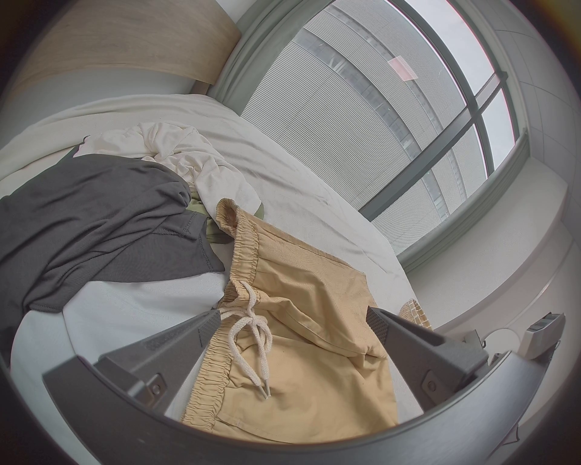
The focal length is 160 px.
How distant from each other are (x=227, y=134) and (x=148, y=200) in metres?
0.490

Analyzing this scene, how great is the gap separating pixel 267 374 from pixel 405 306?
21.71 inches

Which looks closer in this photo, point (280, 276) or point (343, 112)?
point (280, 276)

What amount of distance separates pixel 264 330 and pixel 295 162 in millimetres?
898

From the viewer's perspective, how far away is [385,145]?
103.1 centimetres

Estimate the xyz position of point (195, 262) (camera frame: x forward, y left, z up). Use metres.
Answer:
(0.157, 0.105, -0.033)

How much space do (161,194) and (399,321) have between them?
0.789 feet

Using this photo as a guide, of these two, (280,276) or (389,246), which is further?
(389,246)

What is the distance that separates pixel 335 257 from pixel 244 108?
105.8 cm

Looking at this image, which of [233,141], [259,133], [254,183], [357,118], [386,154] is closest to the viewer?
[254,183]

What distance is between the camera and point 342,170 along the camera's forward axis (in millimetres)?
1194

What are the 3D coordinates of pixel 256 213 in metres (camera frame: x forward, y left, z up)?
(0.305, 0.067, 0.039)

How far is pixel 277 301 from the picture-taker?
6.87 inches

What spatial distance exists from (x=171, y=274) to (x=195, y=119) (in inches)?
21.90

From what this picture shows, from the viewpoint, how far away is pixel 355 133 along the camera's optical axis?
0.987 m

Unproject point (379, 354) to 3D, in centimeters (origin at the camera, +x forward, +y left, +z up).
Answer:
(20.6, -15.3, -20.9)

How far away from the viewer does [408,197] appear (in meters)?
1.218

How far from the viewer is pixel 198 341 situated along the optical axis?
6.0 cm

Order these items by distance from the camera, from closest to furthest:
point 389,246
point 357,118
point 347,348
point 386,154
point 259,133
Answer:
point 347,348, point 259,133, point 357,118, point 386,154, point 389,246

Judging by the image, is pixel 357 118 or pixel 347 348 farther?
pixel 357 118

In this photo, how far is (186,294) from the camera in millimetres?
131

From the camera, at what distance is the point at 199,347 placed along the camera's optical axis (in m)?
0.060

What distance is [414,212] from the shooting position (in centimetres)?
128.1
